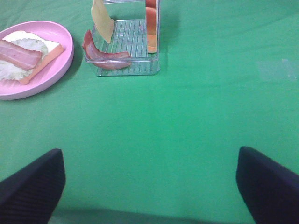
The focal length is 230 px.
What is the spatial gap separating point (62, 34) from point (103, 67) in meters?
0.14

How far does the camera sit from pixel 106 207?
31.4cm

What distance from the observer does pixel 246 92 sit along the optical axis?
0.39 m

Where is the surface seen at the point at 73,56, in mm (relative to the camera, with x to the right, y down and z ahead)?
(-156, -98, 486)

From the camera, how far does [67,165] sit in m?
0.35

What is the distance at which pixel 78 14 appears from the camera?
22.36 inches

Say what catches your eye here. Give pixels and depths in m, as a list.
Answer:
- tray [125,68]: 0.435 m

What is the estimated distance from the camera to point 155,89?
41.4 centimetres

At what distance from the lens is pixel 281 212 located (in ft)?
0.28

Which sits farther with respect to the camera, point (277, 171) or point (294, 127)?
point (294, 127)

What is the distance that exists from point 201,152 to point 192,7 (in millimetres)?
353

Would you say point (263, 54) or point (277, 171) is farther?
point (263, 54)

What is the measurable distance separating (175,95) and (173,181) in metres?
0.15

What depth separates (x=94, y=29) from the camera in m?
0.46

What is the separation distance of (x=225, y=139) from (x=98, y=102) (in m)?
0.22

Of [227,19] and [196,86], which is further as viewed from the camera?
[227,19]

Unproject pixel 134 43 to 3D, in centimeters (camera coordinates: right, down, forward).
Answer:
(-3.1, -12.6, 48.9)

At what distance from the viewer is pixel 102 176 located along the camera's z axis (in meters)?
0.34
